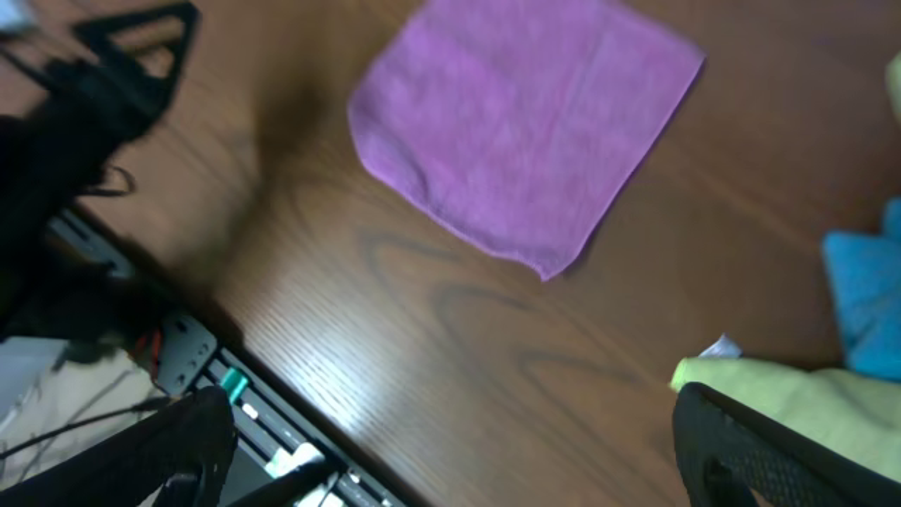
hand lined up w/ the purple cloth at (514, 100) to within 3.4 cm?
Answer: no
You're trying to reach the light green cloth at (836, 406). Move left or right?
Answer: right
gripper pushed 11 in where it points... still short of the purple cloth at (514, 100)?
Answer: yes
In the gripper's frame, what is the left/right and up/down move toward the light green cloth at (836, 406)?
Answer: right by 29.5 cm, then down by 17.8 cm
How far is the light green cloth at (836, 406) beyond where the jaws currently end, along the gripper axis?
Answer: 19.4 cm
